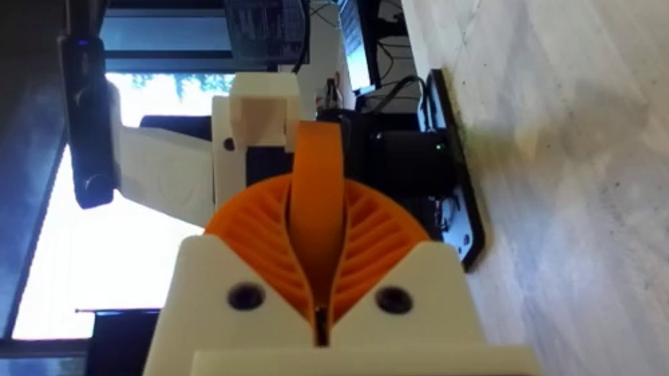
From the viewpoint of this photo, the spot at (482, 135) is 39.3 cm away.
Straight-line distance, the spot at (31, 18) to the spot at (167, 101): 89.0 cm.
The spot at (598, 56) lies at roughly 24.8 cm from the camera.
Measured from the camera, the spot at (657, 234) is 21.5 cm away.
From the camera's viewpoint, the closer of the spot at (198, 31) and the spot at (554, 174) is the spot at (554, 174).
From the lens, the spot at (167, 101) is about 265.4 cm away.
